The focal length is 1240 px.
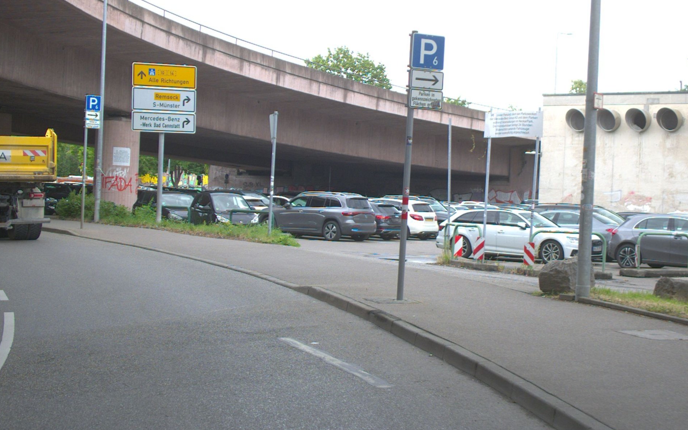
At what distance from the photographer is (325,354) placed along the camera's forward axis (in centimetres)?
1159

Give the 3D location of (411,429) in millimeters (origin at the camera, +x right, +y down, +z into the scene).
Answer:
(436, 1380, 8027)

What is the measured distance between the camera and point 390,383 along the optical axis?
9.75 m

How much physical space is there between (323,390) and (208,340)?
3300 millimetres

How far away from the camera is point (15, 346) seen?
12.2 metres

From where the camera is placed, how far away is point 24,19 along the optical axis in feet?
148

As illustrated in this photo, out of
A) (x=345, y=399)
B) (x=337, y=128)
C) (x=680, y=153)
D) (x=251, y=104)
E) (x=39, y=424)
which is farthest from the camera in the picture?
(x=337, y=128)

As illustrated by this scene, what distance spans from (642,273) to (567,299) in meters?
12.4

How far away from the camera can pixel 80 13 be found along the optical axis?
144 feet

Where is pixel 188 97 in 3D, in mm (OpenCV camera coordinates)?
(-4750, -3575, 37809)

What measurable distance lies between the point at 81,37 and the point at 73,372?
39676mm

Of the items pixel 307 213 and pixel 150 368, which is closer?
pixel 150 368

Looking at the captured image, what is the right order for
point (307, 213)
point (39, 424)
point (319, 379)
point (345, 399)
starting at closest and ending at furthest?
point (39, 424)
point (345, 399)
point (319, 379)
point (307, 213)

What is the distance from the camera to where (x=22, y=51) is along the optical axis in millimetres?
47084

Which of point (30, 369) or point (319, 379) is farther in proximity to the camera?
point (30, 369)

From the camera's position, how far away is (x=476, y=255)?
1343 inches

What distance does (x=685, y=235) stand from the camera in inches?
1129

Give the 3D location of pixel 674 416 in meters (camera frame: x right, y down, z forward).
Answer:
(2.08, 1.26, 7.80)

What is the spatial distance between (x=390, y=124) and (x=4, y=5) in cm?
3269

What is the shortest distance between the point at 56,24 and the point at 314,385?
38.6 metres

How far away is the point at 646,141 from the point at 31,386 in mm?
50033

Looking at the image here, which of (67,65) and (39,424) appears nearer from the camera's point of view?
(39,424)

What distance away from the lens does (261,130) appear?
209 feet
